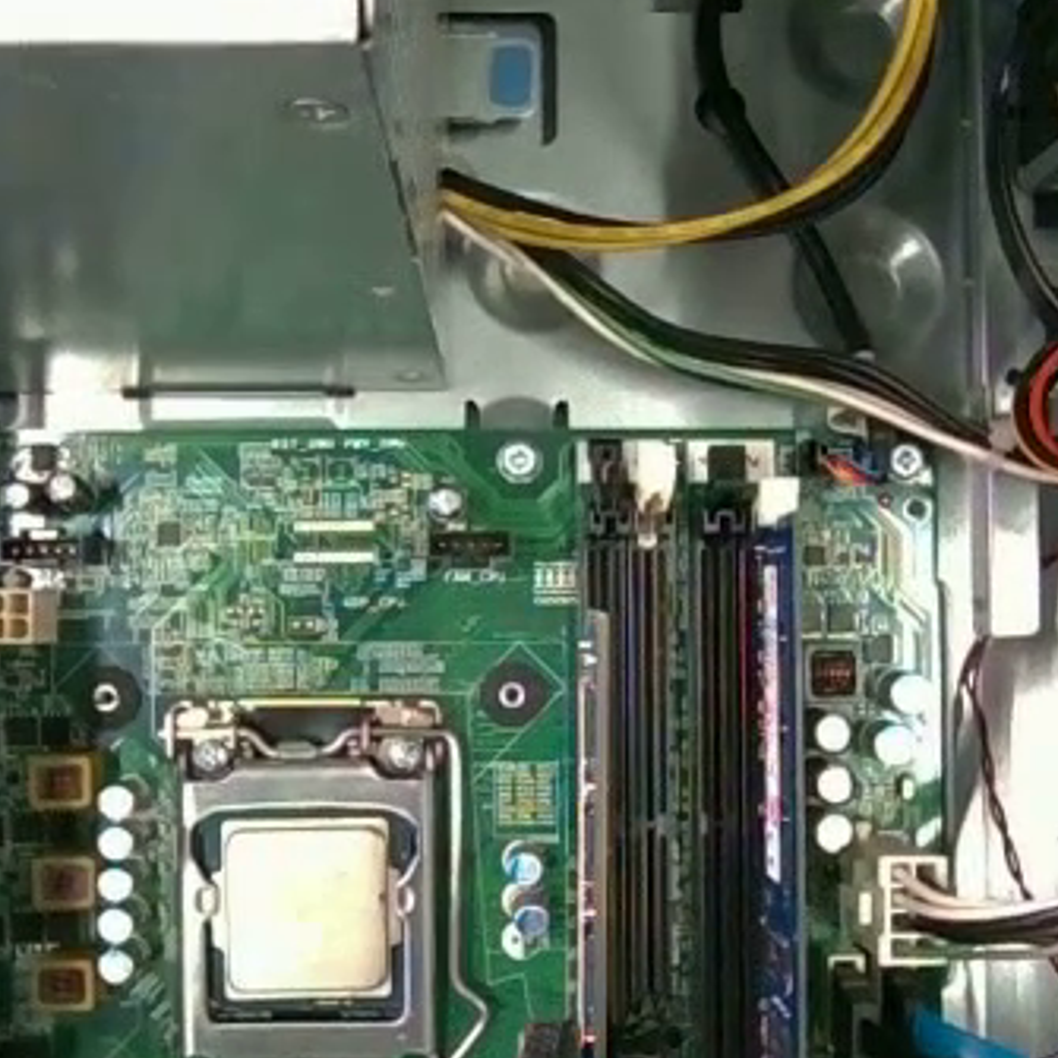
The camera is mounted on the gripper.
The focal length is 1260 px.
<question>What's the distance from my viewpoint to the square metal processor @ 304,930 (mm)? No need to be exact.</question>
<answer>226</answer>
<question>Am I right that the square metal processor @ 304,930 is wider than 14 mm? Reply YES or NO.</question>
<answer>YES</answer>
